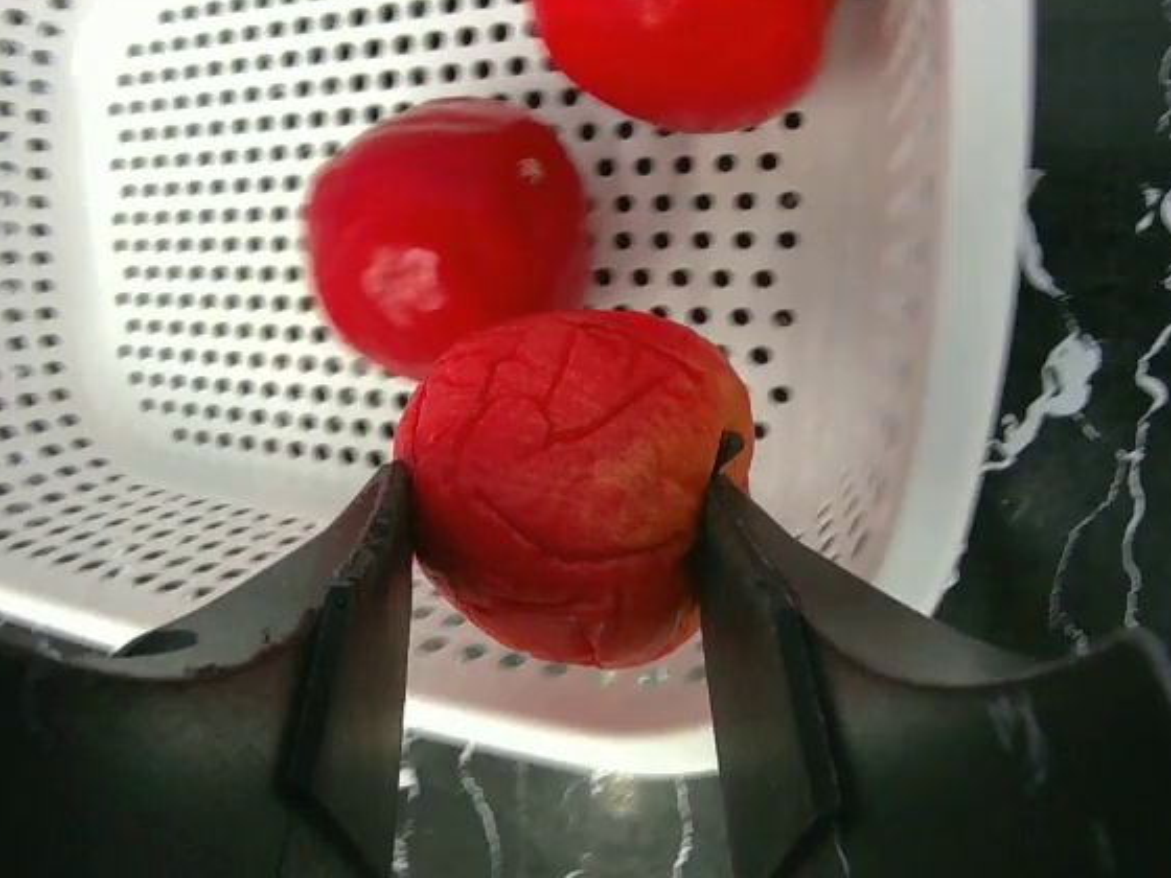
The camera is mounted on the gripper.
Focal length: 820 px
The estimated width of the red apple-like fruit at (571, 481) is 0.053m.
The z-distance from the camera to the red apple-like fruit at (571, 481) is 0.124m.
